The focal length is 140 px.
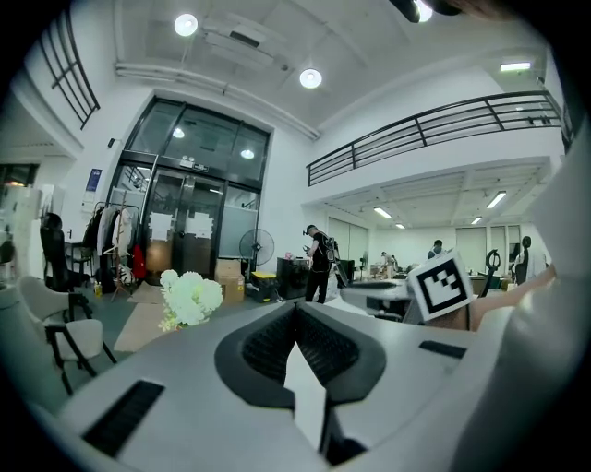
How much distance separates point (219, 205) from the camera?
10.660 ft

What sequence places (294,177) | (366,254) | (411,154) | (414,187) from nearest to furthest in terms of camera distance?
(411,154), (414,187), (294,177), (366,254)

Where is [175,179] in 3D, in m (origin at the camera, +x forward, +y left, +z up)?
(2.591, 2.801, 1.298)

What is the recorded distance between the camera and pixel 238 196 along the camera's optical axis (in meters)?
3.588

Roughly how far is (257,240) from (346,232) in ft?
14.003

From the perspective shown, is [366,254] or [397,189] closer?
[397,189]

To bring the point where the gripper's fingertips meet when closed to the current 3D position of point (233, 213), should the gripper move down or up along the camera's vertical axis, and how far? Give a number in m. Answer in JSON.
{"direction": "up", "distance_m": 0.606}

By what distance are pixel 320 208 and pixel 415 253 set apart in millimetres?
5442

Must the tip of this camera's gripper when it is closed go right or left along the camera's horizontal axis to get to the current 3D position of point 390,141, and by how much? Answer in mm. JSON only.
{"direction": "right", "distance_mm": 2083}

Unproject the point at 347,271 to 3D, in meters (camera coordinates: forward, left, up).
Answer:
(5.256, -2.070, -1.475)

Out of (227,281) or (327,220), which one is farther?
(327,220)

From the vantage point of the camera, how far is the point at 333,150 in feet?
12.259

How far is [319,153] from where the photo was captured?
439.1 cm

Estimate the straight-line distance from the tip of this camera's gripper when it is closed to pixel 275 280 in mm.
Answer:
2918

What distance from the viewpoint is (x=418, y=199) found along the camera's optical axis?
3.242 meters

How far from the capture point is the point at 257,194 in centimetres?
391.1

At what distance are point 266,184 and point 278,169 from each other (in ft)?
2.292

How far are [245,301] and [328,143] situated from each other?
509.0cm

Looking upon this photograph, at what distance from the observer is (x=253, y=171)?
391.1cm

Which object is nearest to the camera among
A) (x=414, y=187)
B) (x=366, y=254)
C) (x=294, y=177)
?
(x=414, y=187)

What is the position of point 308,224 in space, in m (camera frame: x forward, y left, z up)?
(4.708, -0.462, 0.333)

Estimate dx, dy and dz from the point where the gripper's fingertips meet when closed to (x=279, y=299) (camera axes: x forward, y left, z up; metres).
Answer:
(2.850, 0.362, -1.400)

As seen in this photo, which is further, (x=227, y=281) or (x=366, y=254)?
(x=366, y=254)

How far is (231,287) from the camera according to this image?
8.164 ft

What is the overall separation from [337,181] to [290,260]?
2.334 metres

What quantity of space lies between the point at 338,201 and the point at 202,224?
4.143 meters

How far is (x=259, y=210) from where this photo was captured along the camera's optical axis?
3894 mm
